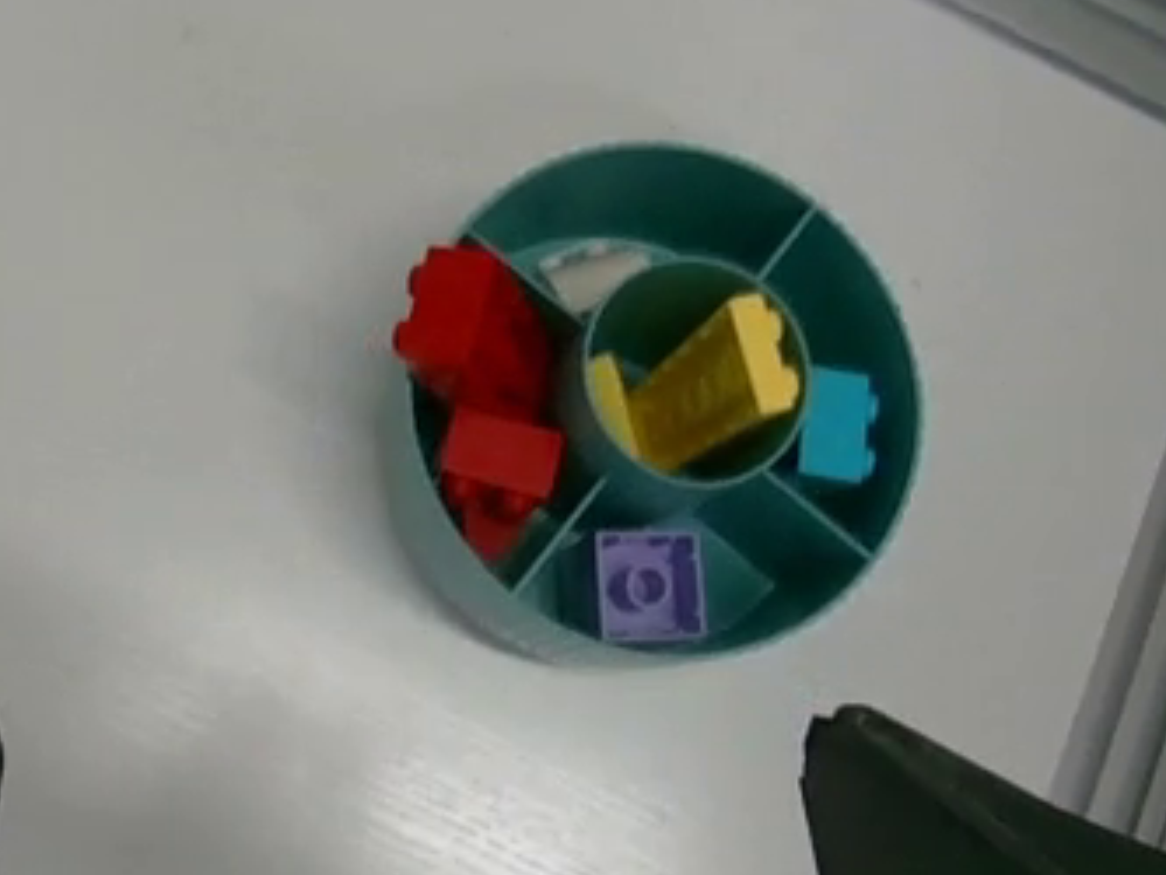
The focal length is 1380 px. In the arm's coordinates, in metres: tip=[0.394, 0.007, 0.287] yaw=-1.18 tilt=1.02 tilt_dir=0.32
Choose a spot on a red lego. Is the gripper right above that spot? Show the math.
Red lego: at (474, 341)
Going straight down, the gripper lands at: (300, 755)
Gap right in the picture ≈ 0.039 m
Gap up in the picture ≈ 0.103 m
Picture right, in the arm's axes = (cos(yaw), sin(yaw)) = (cos(-1.18), sin(-1.18)) = (0.381, -0.925)
Picture up, in the arm's axes = (-sin(yaw), cos(yaw)) = (0.925, 0.381)
Move = gap right × picture right + gap up × picture up = 0.039 × (0.381, -0.925) + 0.103 × (0.925, 0.381) = (0.110, 0.003) m
New position = tip + move = (0.394, 0.007) + (0.110, 0.003) = (0.504, 0.010) m
Length of the move = √(0.110² + 0.003²) = 0.110 m
Lined up (within 0.02 m)? 0.110 ≥ 0.02, so no
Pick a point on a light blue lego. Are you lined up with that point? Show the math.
Light blue lego: at (838, 397)
Going straight down, the gripper lands at: (300, 755)
Gap right in the picture ≈ 0.147 m
Gap up in the picture ≈ 0.099 m
Picture right, in the arm's axes = (cos(yaw), sin(yaw)) = (cos(-1.18), sin(-1.18)) = (0.381, -0.925)
Picture up, in the arm's axes = (-sin(yaw), cos(yaw)) = (0.925, 0.381)
Move = gap right × picture right + gap up × picture up = 0.147 × (0.381, -0.925) + 0.099 × (0.925, 0.381) = (0.148, -0.098) m
New position = tip + move = (0.394, 0.007) + (0.148, -0.098) = (0.542, -0.091) m
Length of the move = √(0.148² + (-0.098)²) = 0.178 m
Lined up (within 0.02 m)? 0.178 ≥ 0.02, so no
